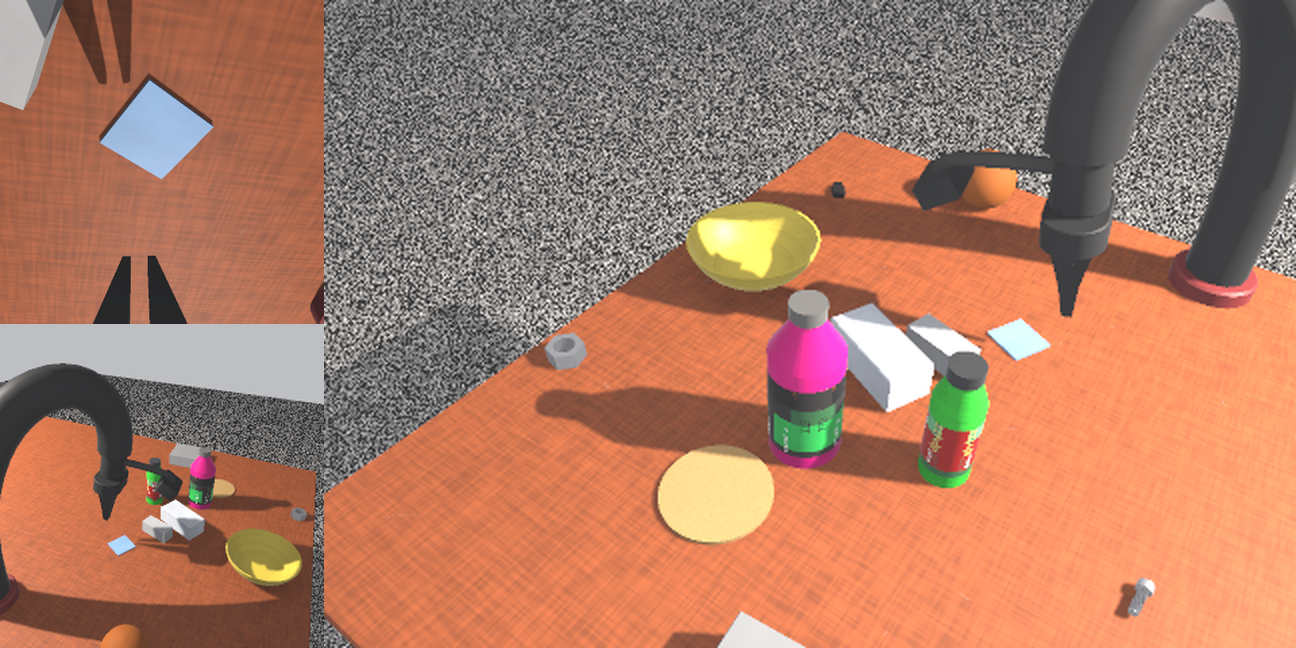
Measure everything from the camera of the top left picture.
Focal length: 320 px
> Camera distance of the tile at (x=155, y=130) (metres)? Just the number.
0.180
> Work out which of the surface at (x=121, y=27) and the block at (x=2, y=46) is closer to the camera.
block at (x=2, y=46)
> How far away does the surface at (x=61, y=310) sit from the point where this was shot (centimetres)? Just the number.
28.0
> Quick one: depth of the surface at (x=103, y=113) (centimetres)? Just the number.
17.4
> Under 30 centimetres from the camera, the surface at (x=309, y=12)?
yep
